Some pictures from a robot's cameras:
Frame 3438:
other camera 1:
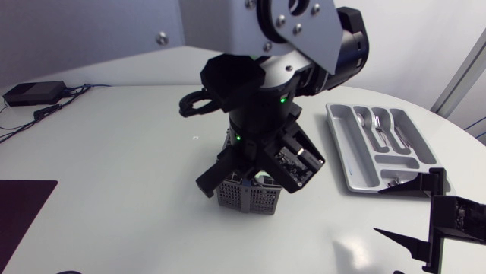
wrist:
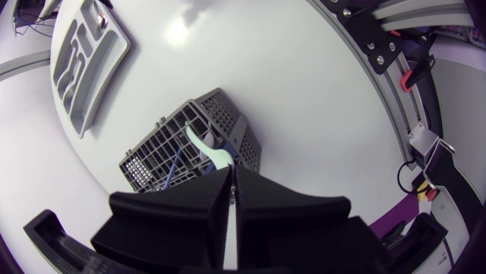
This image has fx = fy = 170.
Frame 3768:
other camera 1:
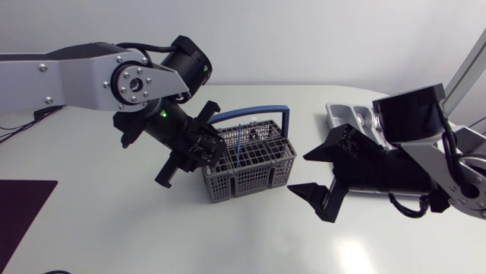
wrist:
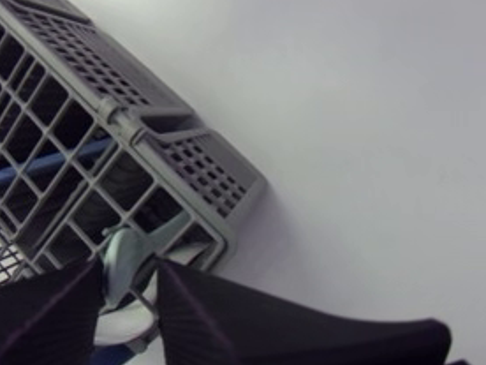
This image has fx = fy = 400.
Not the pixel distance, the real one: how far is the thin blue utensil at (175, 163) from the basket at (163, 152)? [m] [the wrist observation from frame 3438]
0.023 m.
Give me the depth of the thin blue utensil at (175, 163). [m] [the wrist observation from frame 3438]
0.217 m.
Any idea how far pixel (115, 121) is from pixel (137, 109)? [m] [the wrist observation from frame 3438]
0.101 m.
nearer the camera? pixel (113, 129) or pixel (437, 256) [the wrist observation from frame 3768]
Pixel (113, 129).
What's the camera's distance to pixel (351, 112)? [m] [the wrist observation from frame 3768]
0.232 m.
